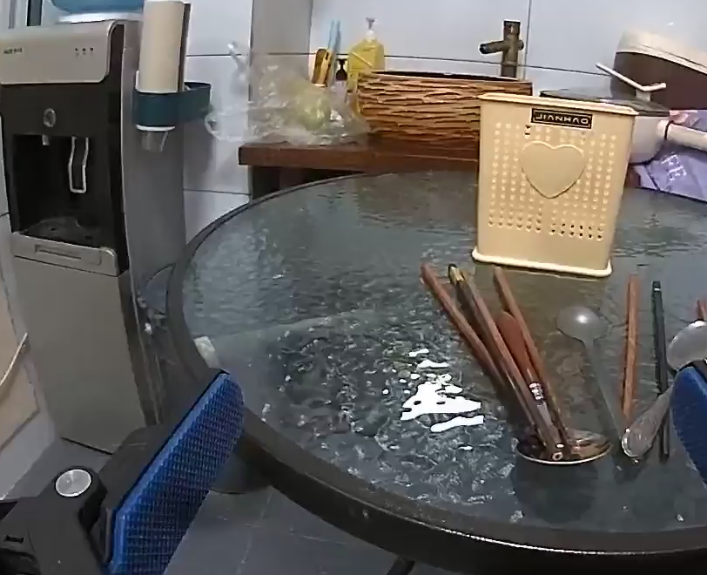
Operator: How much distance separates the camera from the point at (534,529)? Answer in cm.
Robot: 20.6 cm
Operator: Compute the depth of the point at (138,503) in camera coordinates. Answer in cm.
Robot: 7.8 cm
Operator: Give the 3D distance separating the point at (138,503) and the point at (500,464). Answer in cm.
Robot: 21.2 cm
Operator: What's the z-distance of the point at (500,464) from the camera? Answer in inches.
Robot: 10.0 in
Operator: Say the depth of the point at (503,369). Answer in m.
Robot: 0.315 m
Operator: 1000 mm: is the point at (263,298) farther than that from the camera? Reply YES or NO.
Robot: NO
